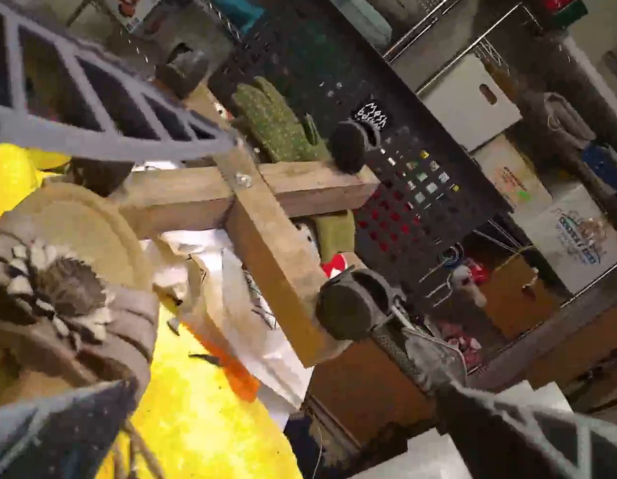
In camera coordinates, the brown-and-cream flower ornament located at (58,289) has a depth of 19.5 centimeters.
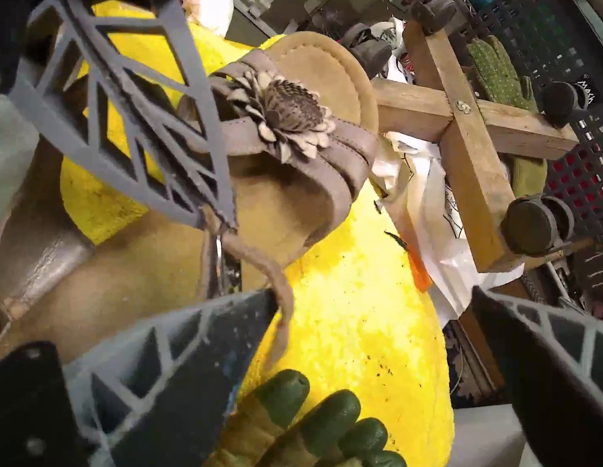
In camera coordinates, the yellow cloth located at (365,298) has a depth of 28.5 centimeters.
